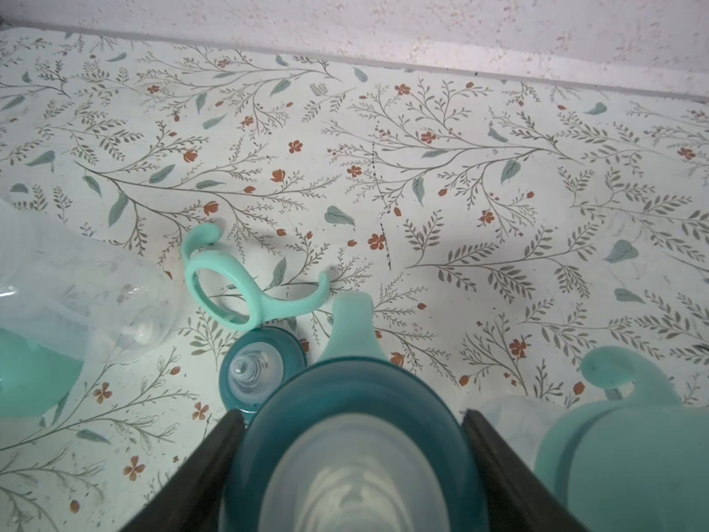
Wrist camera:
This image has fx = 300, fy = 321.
Please compare the spot at pixel (171, 213) and the spot at pixel (452, 471) and say which is nearer to the camera.
1. the spot at pixel (171, 213)
2. the spot at pixel (452, 471)
2
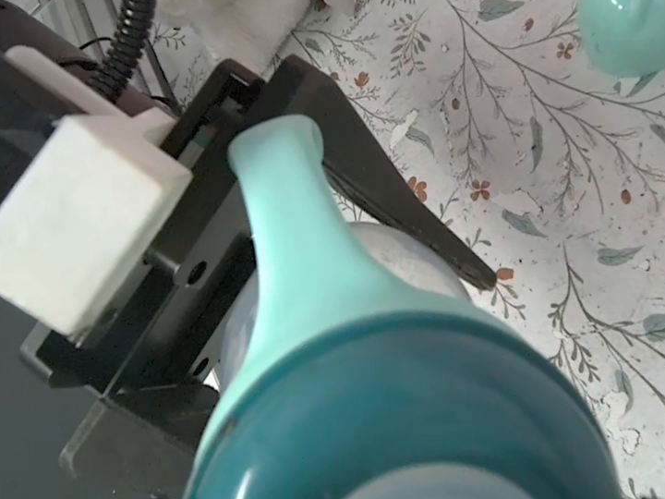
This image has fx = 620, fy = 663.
Please compare the spot at pixel (611, 86) and the spot at pixel (52, 166) and say which is nearer to the camera.
1. the spot at pixel (52, 166)
2. the spot at pixel (611, 86)
1
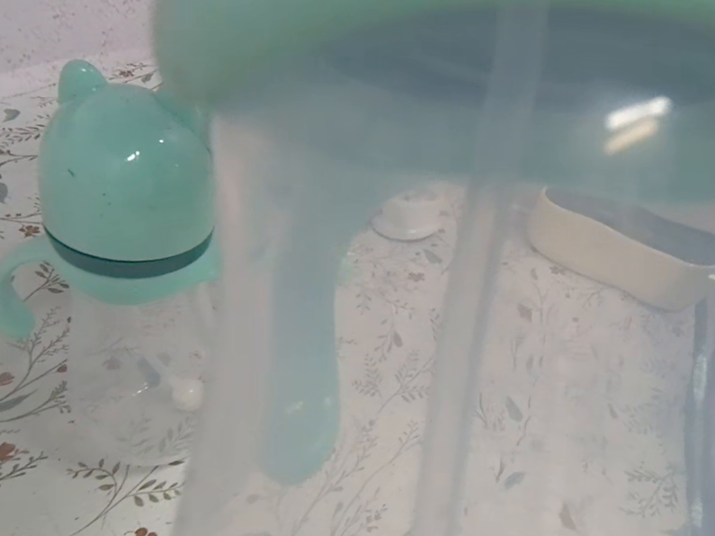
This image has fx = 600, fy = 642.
Please compare the spot at pixel (191, 132) and the spot at pixel (117, 387) and say which is nearer to the camera.
1. the spot at pixel (191, 132)
2. the spot at pixel (117, 387)
1
